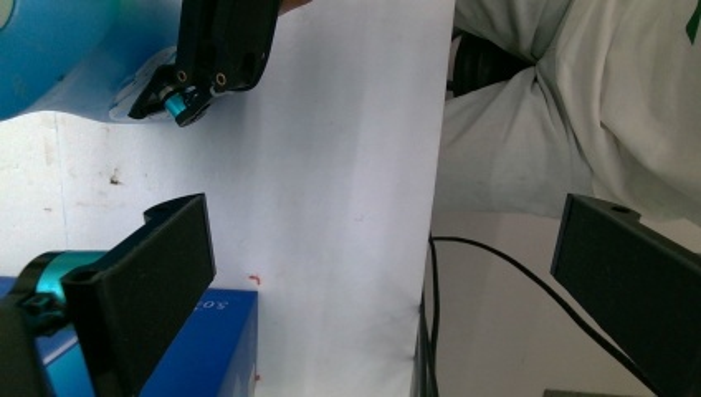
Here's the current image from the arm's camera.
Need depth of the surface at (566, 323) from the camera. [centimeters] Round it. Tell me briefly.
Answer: About 108 cm.
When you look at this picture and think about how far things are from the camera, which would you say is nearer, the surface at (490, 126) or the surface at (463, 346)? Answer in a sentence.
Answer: It's the surface at (490, 126).
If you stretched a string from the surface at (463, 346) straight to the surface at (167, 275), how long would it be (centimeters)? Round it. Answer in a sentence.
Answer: I get 115 cm.
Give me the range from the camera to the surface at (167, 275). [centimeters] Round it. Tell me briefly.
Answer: Looks like 8 cm.
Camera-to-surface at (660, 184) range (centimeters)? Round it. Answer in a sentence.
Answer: It's roughly 38 cm from the lens.
